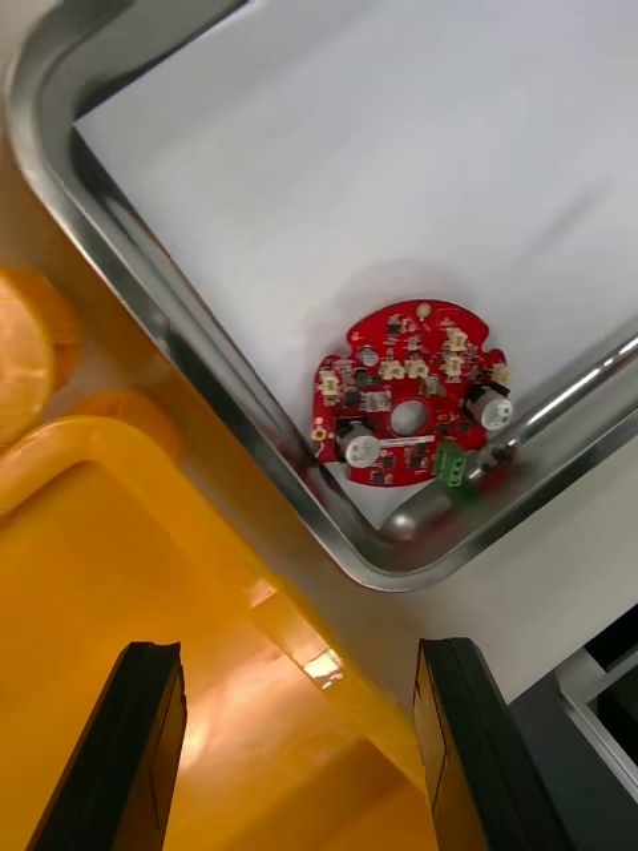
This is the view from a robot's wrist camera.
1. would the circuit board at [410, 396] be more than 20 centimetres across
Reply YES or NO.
NO
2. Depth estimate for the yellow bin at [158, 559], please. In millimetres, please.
240 millimetres
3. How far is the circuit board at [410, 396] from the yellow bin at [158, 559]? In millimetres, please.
136 millimetres
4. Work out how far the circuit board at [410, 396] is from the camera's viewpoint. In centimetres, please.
23.2 centimetres
